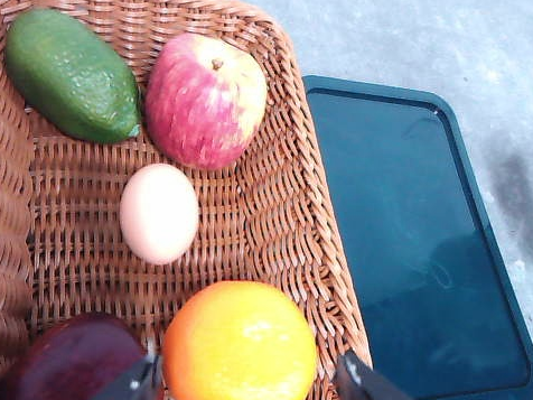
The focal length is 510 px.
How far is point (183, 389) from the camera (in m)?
0.237
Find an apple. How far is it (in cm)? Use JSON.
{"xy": [205, 100], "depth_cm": 27.7}
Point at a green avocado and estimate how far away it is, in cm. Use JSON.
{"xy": [71, 74], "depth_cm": 27.2}
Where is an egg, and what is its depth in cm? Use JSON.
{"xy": [160, 213], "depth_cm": 27.0}
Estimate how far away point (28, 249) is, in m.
0.276
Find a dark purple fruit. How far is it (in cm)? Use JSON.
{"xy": [66, 371], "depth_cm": 20.6}
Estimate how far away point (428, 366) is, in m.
0.350
